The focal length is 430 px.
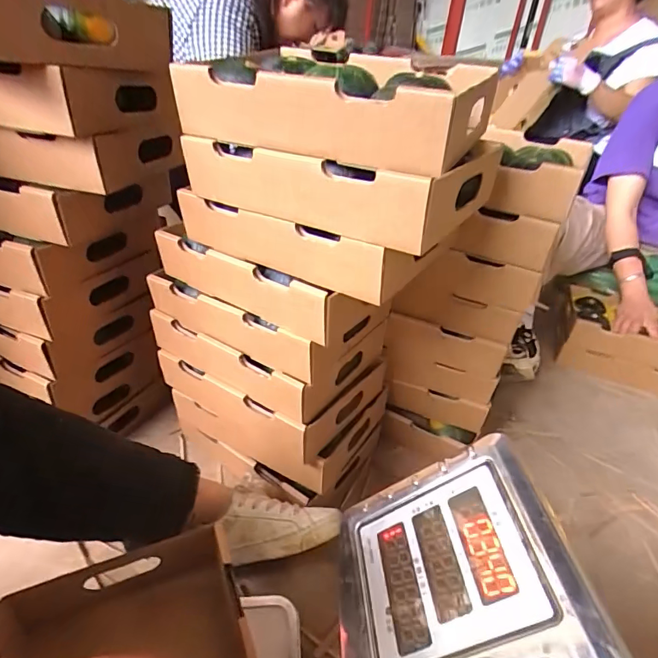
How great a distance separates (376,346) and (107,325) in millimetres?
414

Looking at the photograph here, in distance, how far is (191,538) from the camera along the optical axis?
1.646 feet

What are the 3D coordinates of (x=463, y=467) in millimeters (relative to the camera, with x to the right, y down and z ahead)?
(99, 102, 319)

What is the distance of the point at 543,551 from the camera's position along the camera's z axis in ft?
0.84

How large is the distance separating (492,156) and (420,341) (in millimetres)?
311

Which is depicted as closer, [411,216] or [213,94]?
[411,216]

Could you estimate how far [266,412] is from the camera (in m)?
0.59

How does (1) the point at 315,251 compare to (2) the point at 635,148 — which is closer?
(1) the point at 315,251

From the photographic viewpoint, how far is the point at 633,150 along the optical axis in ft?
3.58

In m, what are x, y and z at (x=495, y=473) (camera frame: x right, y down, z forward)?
(0.116, 0.101, 0.301)

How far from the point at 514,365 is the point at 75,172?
78.4 centimetres

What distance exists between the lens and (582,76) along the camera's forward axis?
1.57 meters

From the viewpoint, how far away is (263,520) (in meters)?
0.59

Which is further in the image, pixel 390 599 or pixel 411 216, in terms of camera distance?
pixel 411 216

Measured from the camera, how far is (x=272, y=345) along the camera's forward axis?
55.1cm

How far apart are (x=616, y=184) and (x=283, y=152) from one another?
106.4cm

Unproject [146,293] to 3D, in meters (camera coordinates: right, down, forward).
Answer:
(-0.293, -0.057, 0.693)

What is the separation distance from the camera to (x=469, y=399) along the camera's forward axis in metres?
0.75

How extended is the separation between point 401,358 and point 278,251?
0.34 metres

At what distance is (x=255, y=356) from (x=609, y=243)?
1.09 metres

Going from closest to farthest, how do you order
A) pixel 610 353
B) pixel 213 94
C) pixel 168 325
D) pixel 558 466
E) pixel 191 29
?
pixel 213 94, pixel 168 325, pixel 558 466, pixel 191 29, pixel 610 353

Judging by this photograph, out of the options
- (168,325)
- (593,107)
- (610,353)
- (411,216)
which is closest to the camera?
(411,216)

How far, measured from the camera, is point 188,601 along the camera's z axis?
484 mm
